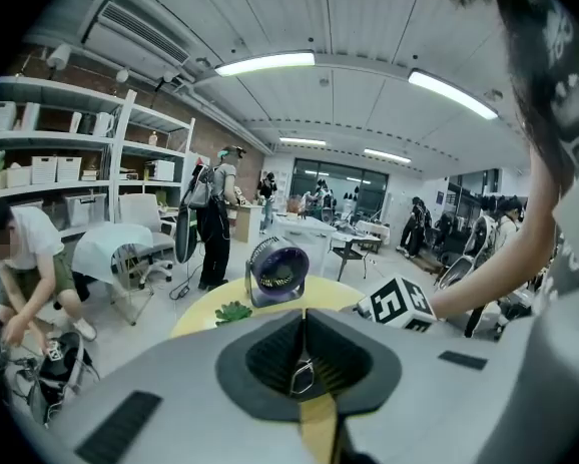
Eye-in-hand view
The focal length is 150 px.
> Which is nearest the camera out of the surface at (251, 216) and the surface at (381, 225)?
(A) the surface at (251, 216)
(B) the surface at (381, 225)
(A)
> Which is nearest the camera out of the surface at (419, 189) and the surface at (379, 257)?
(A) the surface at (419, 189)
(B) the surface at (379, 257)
(B)
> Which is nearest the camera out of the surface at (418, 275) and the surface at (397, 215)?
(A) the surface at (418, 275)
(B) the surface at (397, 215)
(A)
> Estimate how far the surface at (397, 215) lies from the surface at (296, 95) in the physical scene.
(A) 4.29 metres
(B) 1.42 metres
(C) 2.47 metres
(A)
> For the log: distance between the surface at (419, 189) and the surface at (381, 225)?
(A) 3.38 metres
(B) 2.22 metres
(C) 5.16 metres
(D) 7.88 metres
(B)
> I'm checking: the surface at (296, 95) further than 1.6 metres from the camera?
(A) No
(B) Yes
(B)
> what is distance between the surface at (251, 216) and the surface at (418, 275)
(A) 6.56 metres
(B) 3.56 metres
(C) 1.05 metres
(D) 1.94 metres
(B)
